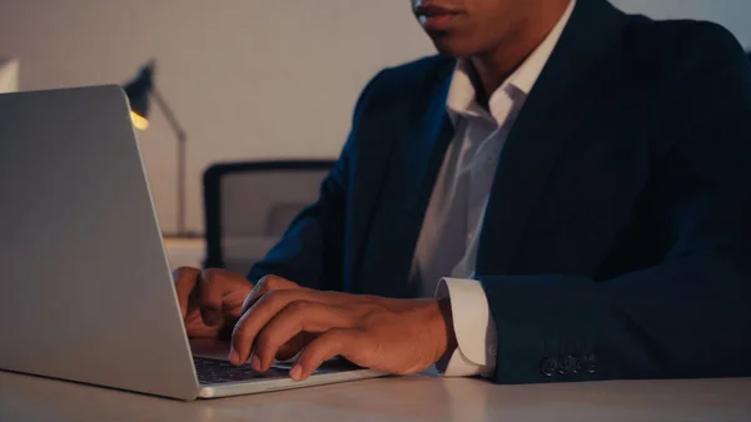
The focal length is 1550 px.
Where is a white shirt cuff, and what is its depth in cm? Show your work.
Location: (470, 329)
Opposite edges: (463, 279), (475, 375)
Apparent size = sqrt((475 - 463)^2 + (375 - 279)^2) = 97 px
Real size: about 8.5 cm
Depth = focal length * real size / apparent size = 1550 * 8.5 / 97 = 135.8 cm
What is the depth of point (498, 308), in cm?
137.2
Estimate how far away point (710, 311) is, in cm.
142.8
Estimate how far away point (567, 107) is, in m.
1.759
